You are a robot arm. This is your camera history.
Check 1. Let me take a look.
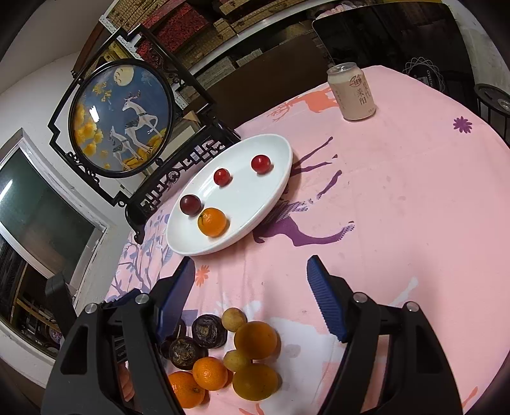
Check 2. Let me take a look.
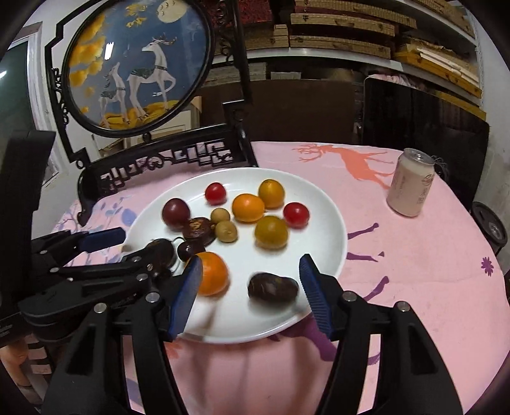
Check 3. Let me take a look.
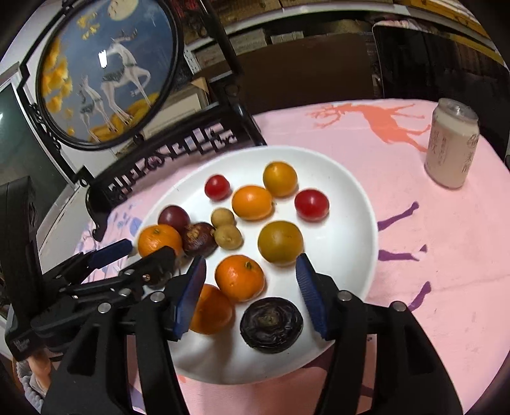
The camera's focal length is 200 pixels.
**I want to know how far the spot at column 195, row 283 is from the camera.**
about 0.10 m

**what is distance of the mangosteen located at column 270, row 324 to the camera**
about 0.11 m

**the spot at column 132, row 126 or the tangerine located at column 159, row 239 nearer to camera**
the tangerine located at column 159, row 239

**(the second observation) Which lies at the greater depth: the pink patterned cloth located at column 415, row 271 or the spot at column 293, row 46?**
the spot at column 293, row 46

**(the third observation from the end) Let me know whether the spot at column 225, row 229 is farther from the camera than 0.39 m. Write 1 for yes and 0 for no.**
0

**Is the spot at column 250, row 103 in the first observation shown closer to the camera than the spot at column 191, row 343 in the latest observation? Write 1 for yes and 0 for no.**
0

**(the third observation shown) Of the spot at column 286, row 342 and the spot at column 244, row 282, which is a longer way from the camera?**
the spot at column 244, row 282

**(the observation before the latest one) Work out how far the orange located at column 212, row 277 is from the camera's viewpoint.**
about 0.16 m

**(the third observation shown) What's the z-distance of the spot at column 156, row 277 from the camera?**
about 0.15 m

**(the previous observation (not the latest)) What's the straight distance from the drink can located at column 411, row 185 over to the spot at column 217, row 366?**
about 0.31 m

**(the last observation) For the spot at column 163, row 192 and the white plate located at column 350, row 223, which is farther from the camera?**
the spot at column 163, row 192

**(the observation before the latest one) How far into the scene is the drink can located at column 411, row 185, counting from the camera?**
about 0.20 m

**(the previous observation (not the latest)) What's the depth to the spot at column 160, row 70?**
about 0.25 m

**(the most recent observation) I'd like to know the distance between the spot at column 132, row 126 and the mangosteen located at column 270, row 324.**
about 0.34 m

